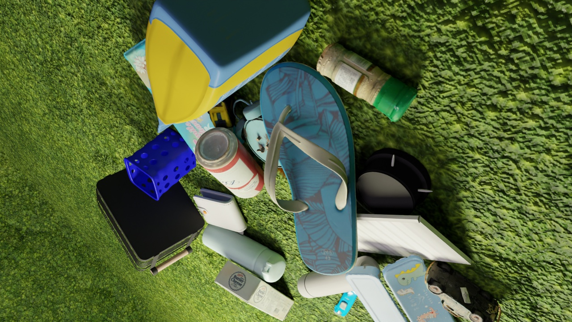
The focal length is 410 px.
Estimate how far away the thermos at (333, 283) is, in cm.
77.3
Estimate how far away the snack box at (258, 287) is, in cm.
96.3
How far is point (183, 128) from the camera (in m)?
0.68
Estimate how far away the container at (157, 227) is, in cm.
95.6
